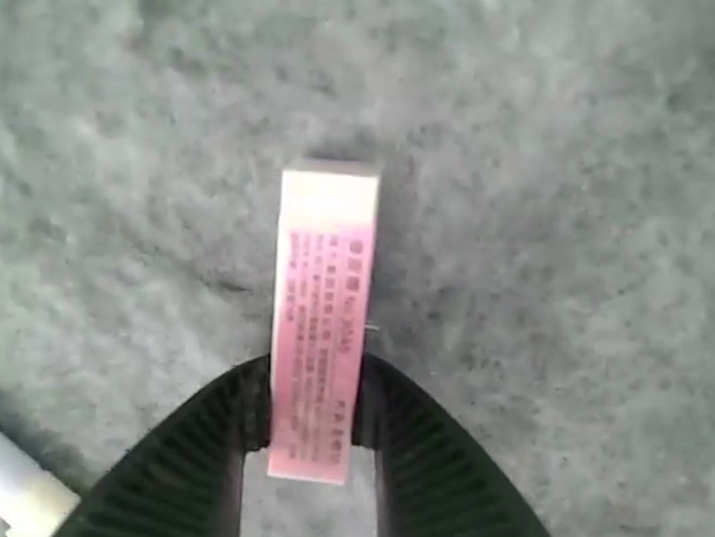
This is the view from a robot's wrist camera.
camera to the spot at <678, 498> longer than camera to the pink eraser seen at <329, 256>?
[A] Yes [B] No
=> A
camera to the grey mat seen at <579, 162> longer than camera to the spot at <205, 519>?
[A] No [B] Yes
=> B
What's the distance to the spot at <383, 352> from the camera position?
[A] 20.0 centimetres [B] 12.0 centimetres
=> B
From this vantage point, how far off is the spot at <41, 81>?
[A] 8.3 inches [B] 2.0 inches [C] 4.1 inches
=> C
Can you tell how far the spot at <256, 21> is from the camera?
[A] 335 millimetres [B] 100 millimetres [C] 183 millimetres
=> B
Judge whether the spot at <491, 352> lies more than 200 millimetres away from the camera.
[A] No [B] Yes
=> A
